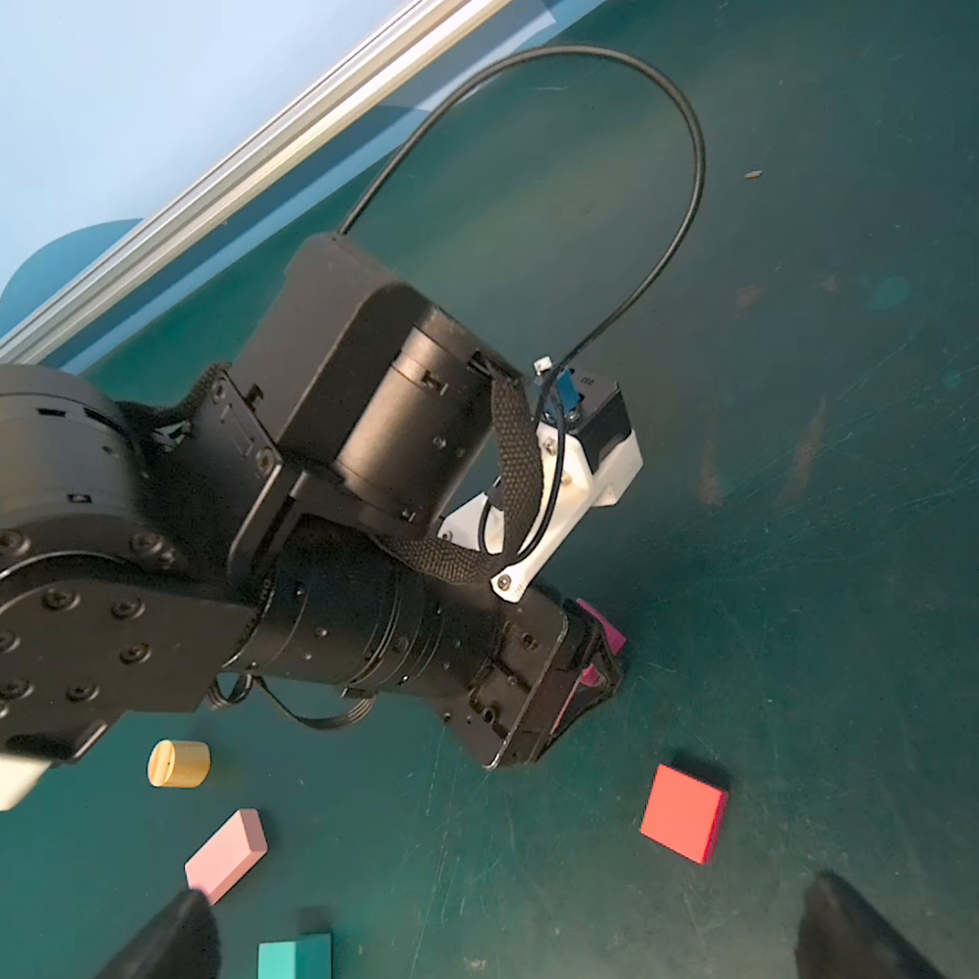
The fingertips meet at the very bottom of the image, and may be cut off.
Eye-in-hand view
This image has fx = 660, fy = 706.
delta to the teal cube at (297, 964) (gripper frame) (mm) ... left by 105, then down by 272, then forward by 170
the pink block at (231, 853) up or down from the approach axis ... down
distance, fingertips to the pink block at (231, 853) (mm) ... 404
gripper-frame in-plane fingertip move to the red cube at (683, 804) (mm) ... right by 88, then down by 142
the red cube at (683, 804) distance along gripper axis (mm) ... 153
